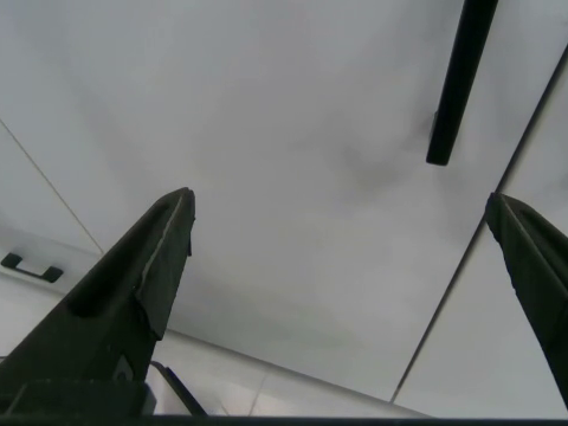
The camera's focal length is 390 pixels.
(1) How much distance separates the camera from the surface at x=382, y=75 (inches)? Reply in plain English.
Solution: It's roughly 7.2 inches from the lens.
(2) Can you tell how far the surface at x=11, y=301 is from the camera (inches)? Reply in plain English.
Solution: The camera is 31.7 inches from the surface at x=11, y=301.
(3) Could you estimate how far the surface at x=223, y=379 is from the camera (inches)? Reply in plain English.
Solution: 23.9 inches, roughly.
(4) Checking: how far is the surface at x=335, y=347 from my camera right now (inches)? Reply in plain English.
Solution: Somewhere near 17.1 inches.
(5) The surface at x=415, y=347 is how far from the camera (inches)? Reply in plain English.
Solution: Roughly 14.3 inches from the viewpoint.
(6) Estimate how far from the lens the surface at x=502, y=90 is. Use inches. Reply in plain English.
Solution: I'd say 6.5 inches.
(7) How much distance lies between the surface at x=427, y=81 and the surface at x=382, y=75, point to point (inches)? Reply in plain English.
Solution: I get 0.8 inches.
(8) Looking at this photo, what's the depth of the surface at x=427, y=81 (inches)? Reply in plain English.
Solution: Depth: 6.9 inches.
